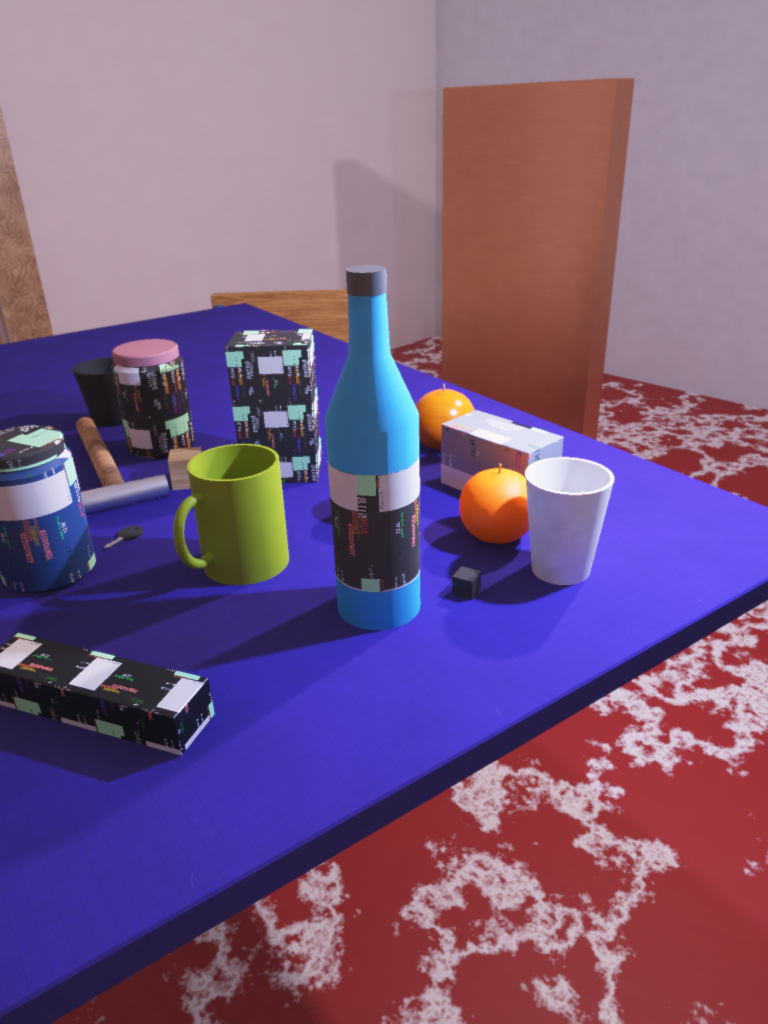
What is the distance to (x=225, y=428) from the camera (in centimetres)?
112.0

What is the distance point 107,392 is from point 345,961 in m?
1.03

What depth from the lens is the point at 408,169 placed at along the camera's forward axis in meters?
4.29

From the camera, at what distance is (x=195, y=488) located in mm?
718

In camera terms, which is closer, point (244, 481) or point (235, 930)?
point (244, 481)

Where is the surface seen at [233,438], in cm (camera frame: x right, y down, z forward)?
(-21.1, -10.3, 108.6)

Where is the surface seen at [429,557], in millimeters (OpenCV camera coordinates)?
(46, 46, 787)

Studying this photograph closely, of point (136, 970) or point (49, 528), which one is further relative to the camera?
point (49, 528)

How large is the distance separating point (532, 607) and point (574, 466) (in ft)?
0.47

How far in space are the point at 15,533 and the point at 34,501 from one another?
1.46 inches

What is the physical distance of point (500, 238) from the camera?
93.31 inches

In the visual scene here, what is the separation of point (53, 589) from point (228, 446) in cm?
21.6

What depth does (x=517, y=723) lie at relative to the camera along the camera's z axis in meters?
0.58

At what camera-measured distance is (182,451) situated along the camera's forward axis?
952 mm

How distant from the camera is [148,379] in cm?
97.3

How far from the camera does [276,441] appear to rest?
3.038 feet

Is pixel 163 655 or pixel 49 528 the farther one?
pixel 49 528

